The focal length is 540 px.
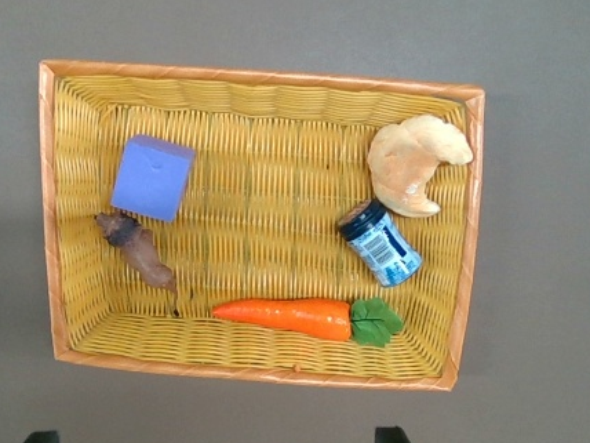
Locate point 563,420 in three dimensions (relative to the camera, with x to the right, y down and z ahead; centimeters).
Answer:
(29.1, 21.6, 59.0)

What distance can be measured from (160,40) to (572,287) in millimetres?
488

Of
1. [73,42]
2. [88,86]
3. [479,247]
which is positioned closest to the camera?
[88,86]

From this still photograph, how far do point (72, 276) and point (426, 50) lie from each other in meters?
0.41

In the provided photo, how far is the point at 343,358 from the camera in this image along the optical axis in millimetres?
532

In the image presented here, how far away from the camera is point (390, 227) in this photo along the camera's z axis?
0.52 m

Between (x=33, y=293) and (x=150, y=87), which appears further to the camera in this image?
(x=33, y=293)

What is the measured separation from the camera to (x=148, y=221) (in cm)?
53.9

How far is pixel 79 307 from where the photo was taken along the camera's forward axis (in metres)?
0.51

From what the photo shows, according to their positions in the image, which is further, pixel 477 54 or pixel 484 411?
pixel 484 411

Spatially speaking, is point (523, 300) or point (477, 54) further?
point (523, 300)

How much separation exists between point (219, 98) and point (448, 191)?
0.23 meters

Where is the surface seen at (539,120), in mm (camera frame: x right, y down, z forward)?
(239, -98, 544)

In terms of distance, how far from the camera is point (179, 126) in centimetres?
52.3

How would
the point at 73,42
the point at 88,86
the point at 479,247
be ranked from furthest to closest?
the point at 479,247 → the point at 73,42 → the point at 88,86

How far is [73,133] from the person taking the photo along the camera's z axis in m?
0.49

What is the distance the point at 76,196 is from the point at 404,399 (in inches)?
15.81

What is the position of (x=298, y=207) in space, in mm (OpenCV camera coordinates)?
(3, -13, 543)

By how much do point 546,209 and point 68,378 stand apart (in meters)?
0.54

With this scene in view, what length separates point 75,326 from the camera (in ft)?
1.66

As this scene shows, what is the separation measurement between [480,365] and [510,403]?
57 mm

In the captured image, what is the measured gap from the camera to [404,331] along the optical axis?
0.56m

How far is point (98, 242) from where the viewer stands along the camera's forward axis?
0.53 meters
